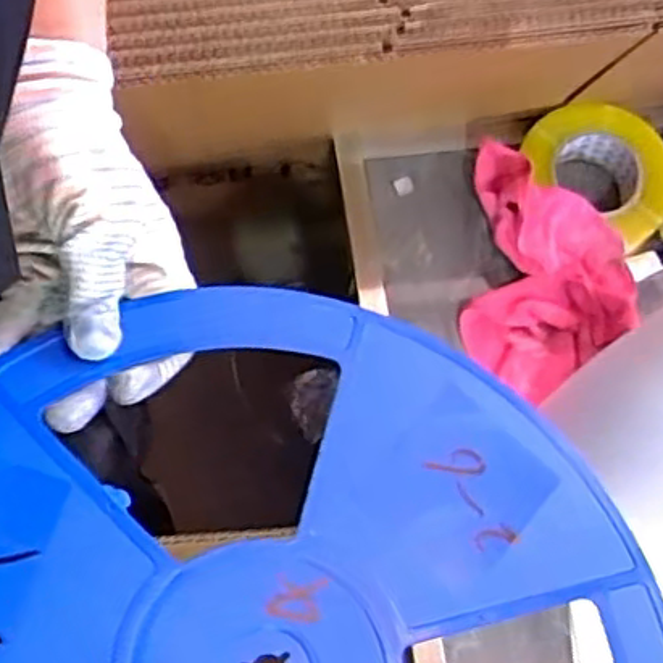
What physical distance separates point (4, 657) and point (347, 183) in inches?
24.70

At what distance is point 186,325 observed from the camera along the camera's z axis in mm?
395

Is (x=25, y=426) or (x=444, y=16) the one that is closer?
(x=25, y=426)

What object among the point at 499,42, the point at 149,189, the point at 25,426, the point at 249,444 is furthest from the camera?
the point at 249,444

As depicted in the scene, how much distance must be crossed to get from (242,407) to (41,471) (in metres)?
0.874

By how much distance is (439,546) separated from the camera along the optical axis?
371 mm

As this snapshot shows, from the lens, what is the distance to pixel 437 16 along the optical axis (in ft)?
2.212

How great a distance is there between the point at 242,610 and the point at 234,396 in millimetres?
911

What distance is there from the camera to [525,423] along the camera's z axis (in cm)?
40.6

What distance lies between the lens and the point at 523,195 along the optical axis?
809 millimetres

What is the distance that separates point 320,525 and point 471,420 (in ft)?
0.284

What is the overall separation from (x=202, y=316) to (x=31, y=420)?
0.084 m

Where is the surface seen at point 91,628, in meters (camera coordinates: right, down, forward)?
(-0.085, 0.105, 0.319)

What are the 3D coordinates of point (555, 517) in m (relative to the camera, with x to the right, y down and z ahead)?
(0.094, 0.078, 0.385)

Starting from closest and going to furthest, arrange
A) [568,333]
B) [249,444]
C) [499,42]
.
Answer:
[499,42] → [568,333] → [249,444]

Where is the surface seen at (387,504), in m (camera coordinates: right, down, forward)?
(0.023, 0.071, 0.374)

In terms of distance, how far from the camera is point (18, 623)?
1.035 ft

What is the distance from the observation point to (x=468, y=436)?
0.397 meters

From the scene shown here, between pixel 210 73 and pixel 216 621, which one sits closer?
pixel 216 621

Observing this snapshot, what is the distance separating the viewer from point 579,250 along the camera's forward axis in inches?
32.00

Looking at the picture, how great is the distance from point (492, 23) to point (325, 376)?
376 mm

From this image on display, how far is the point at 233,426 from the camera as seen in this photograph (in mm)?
1211

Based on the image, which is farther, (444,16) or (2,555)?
(444,16)
